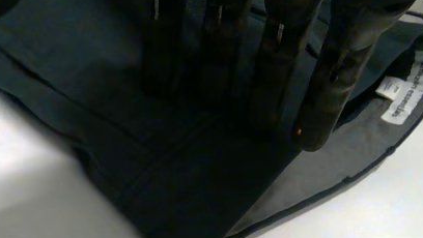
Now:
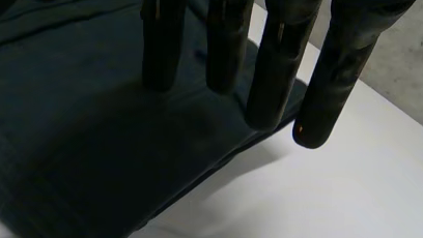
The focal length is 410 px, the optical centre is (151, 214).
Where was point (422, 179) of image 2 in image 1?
[419, 139]
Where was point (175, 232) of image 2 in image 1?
hidden
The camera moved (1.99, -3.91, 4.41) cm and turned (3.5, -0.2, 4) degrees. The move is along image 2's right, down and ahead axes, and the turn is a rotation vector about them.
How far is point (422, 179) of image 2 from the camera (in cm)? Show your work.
In image 1: (419, 139)
Lens distortion: small
Corrected for the turn = (419, 139) rotated by (-3.5, 0.2, -4) degrees = (413, 146)
Parallax in y = 146 - 179 = -33 px
Pixels from centre = 146 - 214 = -68 px
Depth = (focal length * move down - pixels from centre * move ahead) / parallax = (410 * (-3.91) - (-68) * 4.41) / (-33) = (-1603.1 - (-299.88)) / (-33) = -1303.22 / (-33) = 39.5 cm
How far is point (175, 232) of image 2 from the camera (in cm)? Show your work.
In image 1: hidden, so can't triangulate
Depth ~ 19.5 cm
